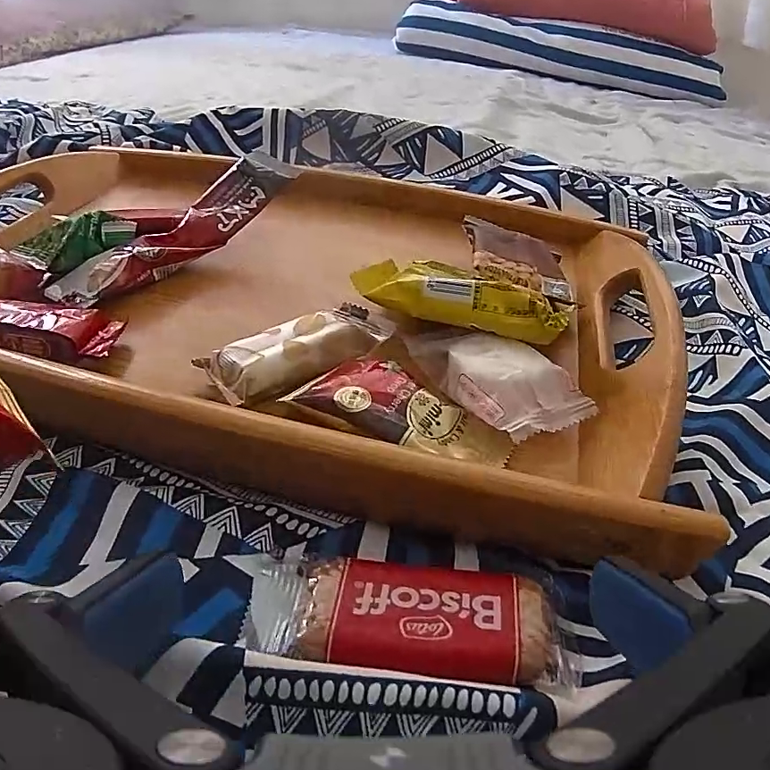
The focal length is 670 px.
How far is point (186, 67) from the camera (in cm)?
87.4
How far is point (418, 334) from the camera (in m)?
0.24
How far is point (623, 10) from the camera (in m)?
1.03
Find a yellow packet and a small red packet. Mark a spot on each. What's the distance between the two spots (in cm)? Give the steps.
Yellow packet: at (434, 291), depth ~ 23.6 cm
Small red packet: at (28, 327), depth ~ 21.8 cm
Difference in the image plane ~ 14.8 cm
Depth difference = 23.6 - 21.8 = 1.8 cm
Straight-line distance = sqrt(difference in the image plane**2 + depth difference**2) = sqrt(14.8**2 + 1.8**2) = 14.9 cm
